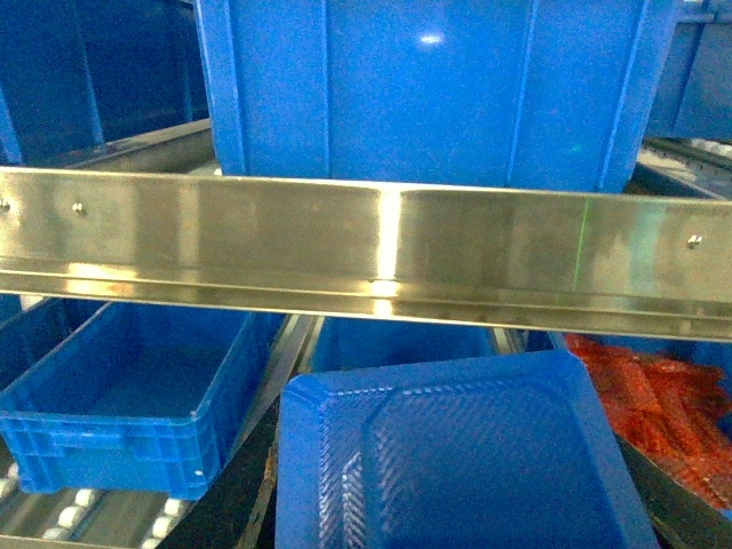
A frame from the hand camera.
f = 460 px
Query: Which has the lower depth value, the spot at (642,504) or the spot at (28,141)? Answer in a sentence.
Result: Between the spot at (642,504) and the spot at (28,141), the one more in the foreground is the spot at (642,504).
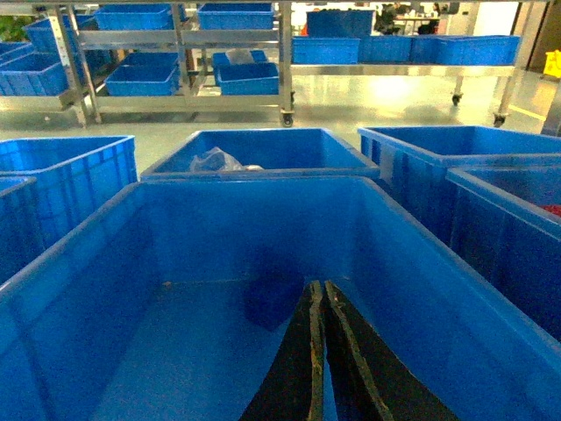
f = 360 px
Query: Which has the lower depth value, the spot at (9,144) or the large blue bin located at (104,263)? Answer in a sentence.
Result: Between the spot at (9,144) and the large blue bin located at (104,263), the one more in the foreground is the large blue bin located at (104,263).
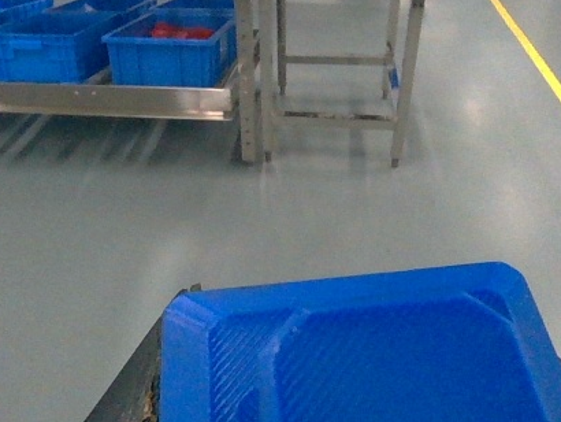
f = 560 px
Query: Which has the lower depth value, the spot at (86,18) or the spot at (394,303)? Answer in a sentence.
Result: Between the spot at (86,18) and the spot at (394,303), the one more in the foreground is the spot at (394,303).
